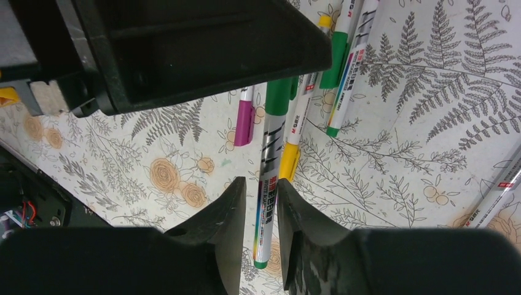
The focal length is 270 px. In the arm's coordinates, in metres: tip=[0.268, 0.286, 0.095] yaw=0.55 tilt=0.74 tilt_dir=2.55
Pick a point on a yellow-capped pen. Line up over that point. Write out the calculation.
Yellow-capped pen: at (292, 152)
Spot straight below the gripper: (296, 152)
Gap right in the picture ≈ -0.004 m
Gap up in the picture ≈ 0.000 m
Picture right, in the arm's axes = (cos(yaw), sin(yaw)) = (cos(0.55), sin(0.55)) = (0.853, 0.523)
Picture up, in the arm's axes = (-sin(yaw), cos(yaw)) = (-0.523, 0.853)
Move = gap right · picture right + gap up · picture up = -0.004 · (0.853, 0.523) + 0.000 · (-0.523, 0.853) = (-0.003, -0.002) m
Goal = tip + move = (0.268, 0.286) + (-0.003, -0.002) = (0.265, 0.284) m
Distance to move = √((-0.003)² + (-0.002)²) = 0.004 m
Lined up to begin with (within 0.02 m)? 0.004 < 0.02, so yes
